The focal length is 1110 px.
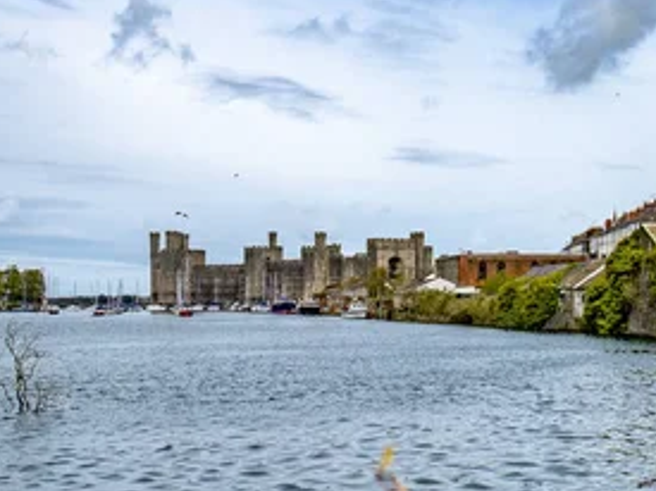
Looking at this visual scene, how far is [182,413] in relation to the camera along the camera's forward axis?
2454 centimetres

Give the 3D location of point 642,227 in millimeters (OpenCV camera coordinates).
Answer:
(16915, -939, 59695)

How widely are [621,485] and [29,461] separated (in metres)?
9.05

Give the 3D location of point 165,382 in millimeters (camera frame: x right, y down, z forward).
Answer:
(-5007, 4241, 33961)

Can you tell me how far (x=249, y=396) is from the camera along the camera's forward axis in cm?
2869

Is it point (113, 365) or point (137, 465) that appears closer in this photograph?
point (137, 465)

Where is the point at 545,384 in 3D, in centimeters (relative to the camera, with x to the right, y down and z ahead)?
(614, 396, 3129)

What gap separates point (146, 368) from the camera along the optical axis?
41.4m

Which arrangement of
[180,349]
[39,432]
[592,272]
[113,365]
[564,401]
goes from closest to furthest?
[39,432] < [564,401] < [113,365] < [180,349] < [592,272]

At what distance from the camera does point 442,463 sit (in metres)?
16.6

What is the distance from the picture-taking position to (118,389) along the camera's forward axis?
3147 cm

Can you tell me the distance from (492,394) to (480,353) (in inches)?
791

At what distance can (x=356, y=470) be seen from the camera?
626 inches

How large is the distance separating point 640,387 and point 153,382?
47.4 feet

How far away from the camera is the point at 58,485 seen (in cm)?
1499

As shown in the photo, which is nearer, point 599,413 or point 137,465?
point 137,465

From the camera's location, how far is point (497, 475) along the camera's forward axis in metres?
15.3

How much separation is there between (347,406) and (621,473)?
11.4m

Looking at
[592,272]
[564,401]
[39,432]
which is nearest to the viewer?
[39,432]

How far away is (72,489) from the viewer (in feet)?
47.9

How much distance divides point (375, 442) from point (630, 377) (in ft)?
51.9

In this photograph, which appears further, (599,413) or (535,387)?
(535,387)

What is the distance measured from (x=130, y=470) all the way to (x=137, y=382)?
1806cm
